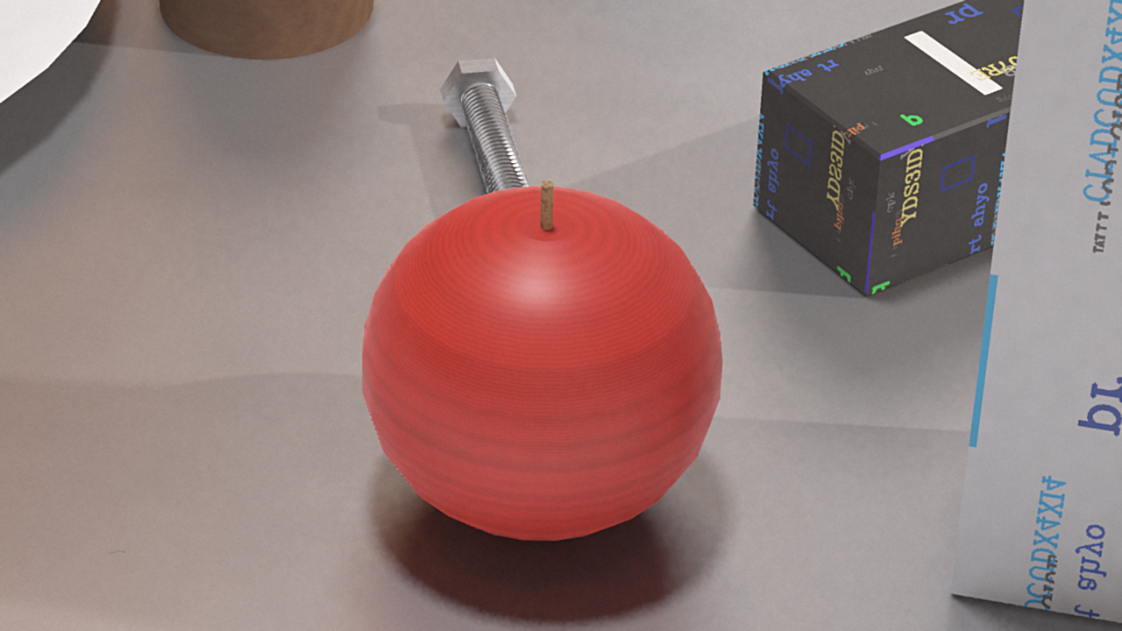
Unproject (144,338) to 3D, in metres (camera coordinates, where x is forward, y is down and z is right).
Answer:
(0.770, 0.005, -0.093)

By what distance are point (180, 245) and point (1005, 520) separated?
215 mm

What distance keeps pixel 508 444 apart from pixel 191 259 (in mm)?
145

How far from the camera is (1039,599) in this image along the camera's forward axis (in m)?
0.70

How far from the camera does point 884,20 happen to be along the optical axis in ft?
2.92

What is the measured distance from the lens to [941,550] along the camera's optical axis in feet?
2.36

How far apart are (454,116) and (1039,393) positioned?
0.709ft

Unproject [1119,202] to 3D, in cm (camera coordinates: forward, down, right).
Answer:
(64.3, -2.1, 10.4)

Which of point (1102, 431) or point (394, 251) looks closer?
point (1102, 431)

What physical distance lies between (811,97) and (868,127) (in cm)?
1.7

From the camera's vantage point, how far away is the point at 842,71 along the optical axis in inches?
31.35

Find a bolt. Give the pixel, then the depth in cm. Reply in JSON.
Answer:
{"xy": [486, 119], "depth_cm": 82.4}

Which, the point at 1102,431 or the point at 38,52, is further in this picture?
the point at 38,52

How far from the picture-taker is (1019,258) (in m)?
0.66

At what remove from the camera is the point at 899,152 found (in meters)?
0.77

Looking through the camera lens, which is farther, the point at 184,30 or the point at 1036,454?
the point at 184,30

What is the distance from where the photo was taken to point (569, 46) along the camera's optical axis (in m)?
0.88

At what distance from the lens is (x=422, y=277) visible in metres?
0.69
